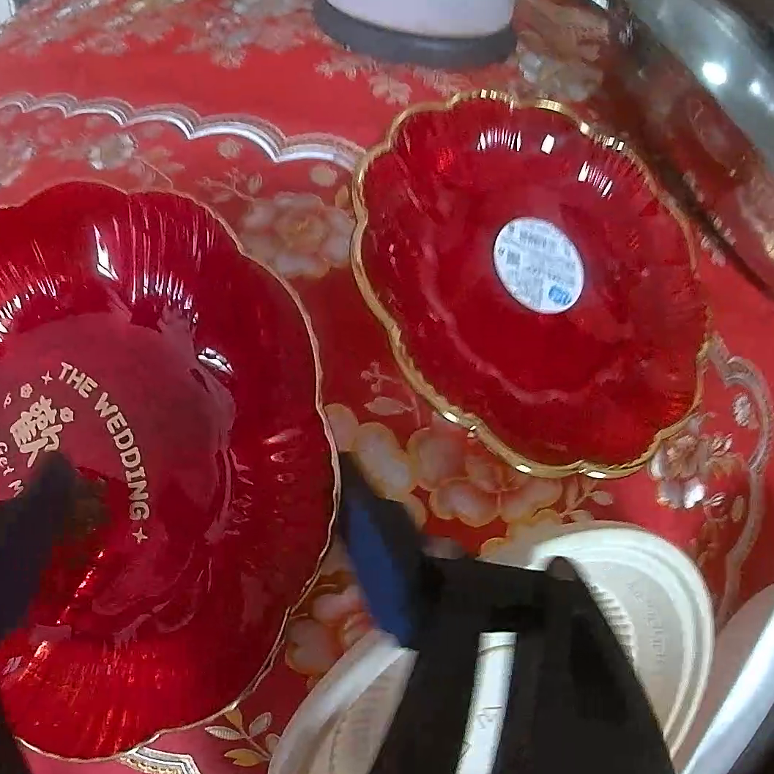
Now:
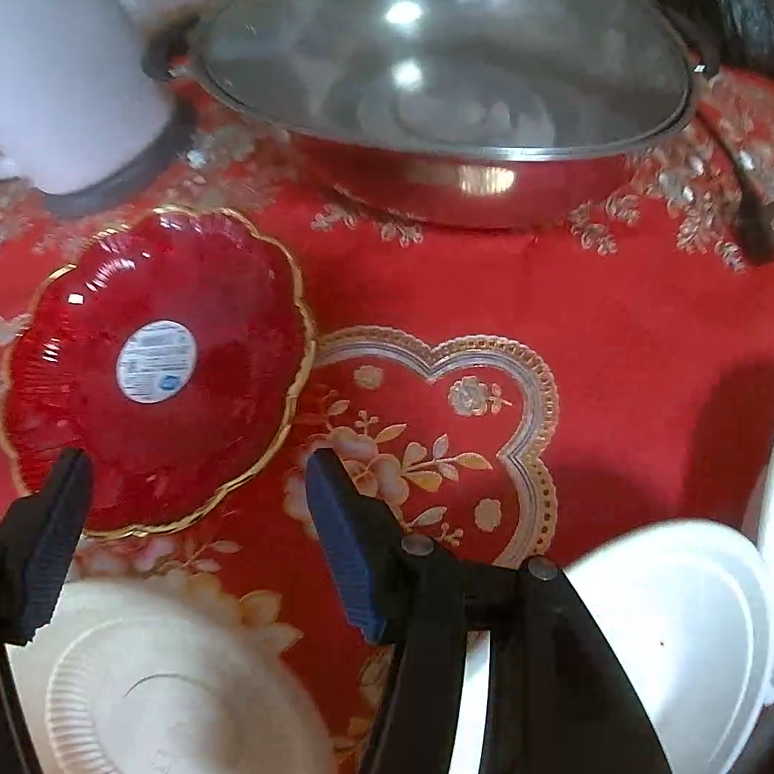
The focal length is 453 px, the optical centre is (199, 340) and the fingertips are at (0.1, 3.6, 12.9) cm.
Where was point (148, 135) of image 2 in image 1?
[490, 22]
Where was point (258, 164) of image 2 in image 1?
[598, 115]
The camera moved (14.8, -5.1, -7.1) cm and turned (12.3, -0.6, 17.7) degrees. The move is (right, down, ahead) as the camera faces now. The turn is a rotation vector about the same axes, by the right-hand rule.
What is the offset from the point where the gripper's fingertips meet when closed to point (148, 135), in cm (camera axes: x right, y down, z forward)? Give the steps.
Same point in image 1: (490, 22)
Lens distortion: too large to triangulate
Estimated depth ≈ 27.8 cm
Right of the camera ≈ -3.4 cm
Down from the camera ≈ -13.6 cm
Offset = (right, down, depth) − fingertips = (-3.4, -13.6, 27.8) − (0.1, 3.6, 12.9) = (-3.5, -17.2, 14.9) cm
Between the fingers? no
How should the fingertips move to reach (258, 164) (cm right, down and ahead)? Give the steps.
Same point in image 1: (598, 115)
Lens distortion: too large to triangulate
Estimated depth ≈ 25.6 cm
Right of the camera ≈ 3.6 cm
Down from the camera ≈ -10.6 cm
Offset = (right, down, depth) − fingertips = (3.6, -10.6, 25.6) − (0.1, 3.6, 12.9) = (3.5, -14.2, 12.7) cm
Between the fingers? no
